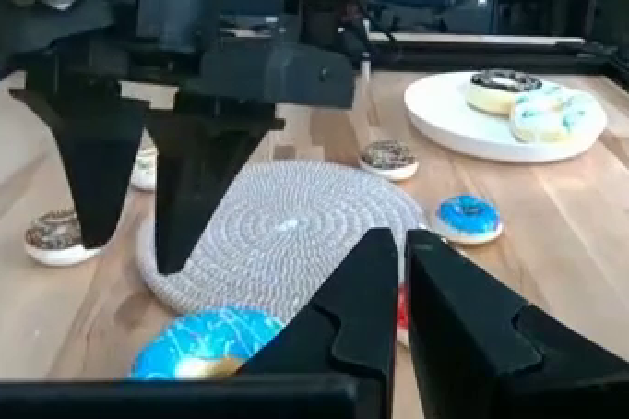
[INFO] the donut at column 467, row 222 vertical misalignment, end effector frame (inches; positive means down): 5.3
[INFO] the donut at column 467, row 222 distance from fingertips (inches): 12.1
